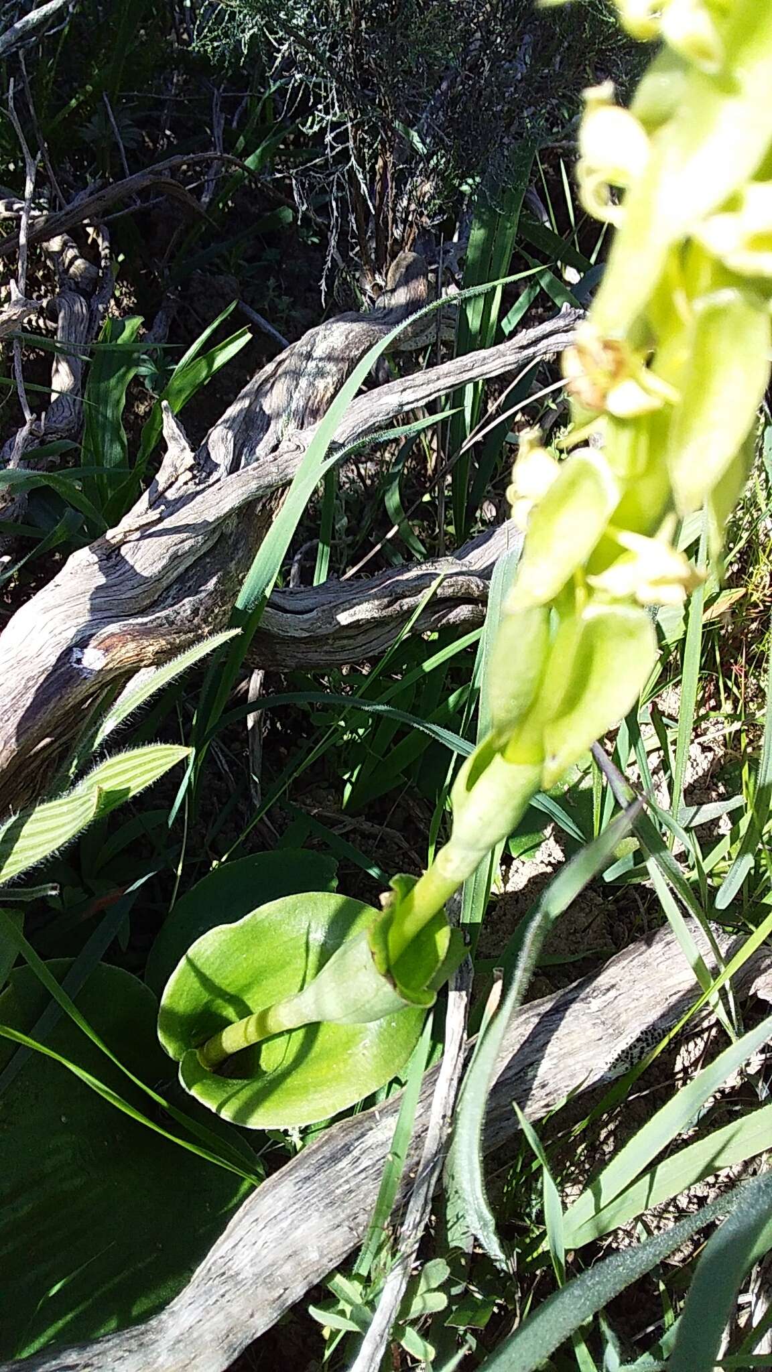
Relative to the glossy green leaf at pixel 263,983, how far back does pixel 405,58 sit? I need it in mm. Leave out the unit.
101
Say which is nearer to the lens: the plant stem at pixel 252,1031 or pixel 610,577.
pixel 610,577
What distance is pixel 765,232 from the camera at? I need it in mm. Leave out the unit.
176
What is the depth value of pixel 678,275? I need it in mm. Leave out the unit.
189
